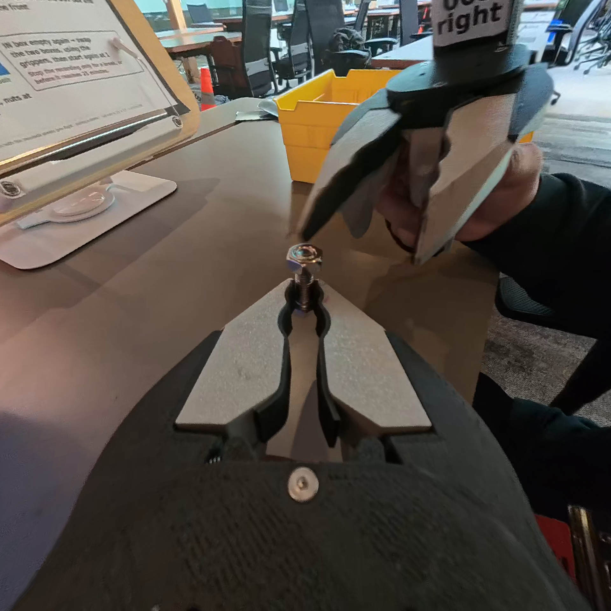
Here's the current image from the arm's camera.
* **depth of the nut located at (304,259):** 4.7 in
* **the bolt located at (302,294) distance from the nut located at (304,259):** 0.7 in
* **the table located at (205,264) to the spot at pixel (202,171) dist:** 9.9 in
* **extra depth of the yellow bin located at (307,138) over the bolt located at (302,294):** 8.3 in
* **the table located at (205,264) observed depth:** 10.9 in
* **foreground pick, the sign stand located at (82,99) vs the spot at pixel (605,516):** the spot at pixel (605,516)
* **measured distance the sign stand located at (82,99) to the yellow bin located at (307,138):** 9.5 in
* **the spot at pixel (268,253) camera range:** 11.2 in
